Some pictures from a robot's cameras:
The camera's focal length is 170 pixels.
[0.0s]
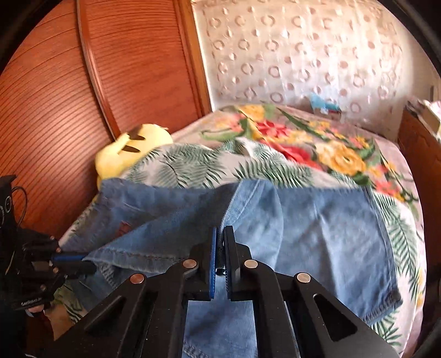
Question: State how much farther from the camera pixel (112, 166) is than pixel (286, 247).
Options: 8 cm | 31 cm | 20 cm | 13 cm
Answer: 31 cm

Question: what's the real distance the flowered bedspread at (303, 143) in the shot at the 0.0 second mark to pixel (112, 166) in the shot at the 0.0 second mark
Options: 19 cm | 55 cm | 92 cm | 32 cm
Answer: 92 cm

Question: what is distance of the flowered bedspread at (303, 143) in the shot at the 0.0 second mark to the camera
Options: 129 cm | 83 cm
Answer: 83 cm

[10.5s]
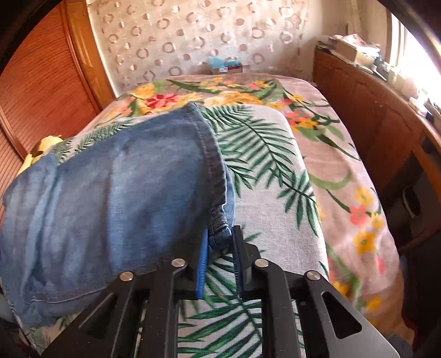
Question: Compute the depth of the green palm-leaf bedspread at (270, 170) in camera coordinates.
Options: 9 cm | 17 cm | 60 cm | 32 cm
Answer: 17 cm

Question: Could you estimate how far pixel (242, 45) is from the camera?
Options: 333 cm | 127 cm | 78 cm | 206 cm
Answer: 127 cm

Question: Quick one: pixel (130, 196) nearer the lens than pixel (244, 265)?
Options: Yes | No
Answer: No

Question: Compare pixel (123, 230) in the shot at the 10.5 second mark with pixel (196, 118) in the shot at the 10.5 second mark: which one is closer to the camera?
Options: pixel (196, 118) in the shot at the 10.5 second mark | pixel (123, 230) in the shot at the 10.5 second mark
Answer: pixel (123, 230) in the shot at the 10.5 second mark

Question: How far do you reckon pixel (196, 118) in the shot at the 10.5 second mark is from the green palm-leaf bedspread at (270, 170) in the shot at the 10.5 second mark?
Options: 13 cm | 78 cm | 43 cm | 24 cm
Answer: 13 cm

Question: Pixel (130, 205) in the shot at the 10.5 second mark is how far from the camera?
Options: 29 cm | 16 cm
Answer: 16 cm

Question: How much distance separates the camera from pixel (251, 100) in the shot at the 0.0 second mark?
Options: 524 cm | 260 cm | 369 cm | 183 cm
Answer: 183 cm

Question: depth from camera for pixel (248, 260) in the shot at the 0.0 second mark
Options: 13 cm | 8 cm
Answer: 8 cm

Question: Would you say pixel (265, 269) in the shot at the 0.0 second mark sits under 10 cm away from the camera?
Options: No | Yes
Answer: Yes

